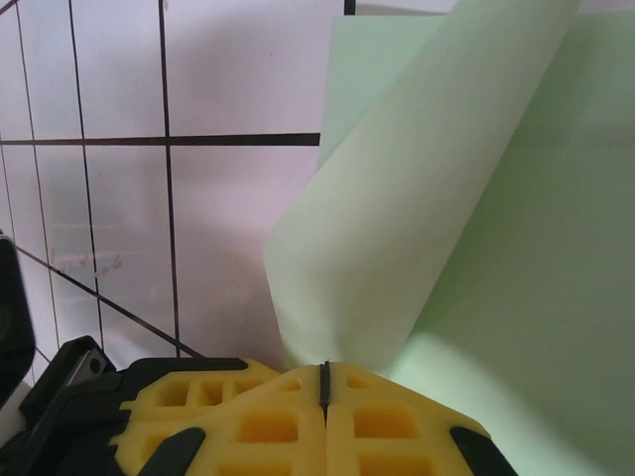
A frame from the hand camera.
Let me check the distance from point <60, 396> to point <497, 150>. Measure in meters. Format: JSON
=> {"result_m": 0.145}
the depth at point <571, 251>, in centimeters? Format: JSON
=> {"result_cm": 8.2}
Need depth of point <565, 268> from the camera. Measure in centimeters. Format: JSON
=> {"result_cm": 8.3}
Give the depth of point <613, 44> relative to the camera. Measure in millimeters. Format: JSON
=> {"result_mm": 73}
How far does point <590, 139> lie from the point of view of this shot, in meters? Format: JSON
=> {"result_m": 0.077}
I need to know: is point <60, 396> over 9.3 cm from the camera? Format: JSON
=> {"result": true}
